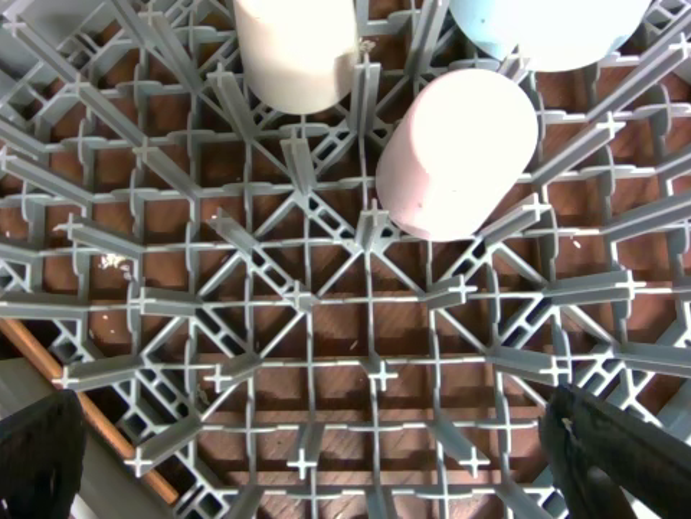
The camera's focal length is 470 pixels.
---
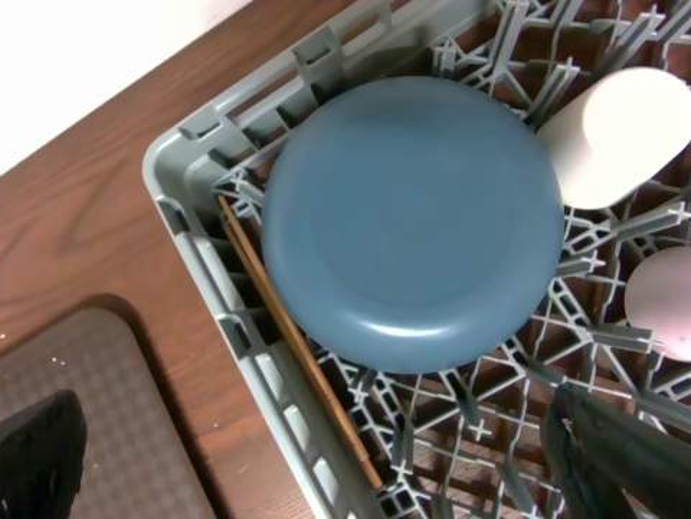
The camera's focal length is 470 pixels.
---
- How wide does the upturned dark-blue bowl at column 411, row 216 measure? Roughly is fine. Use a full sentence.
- In reality, the upturned dark-blue bowl at column 411, row 216 is 180 mm wide.
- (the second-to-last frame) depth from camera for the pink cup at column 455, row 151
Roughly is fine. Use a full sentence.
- The pink cup at column 455, row 151 lies at roughly 203 mm from the camera.
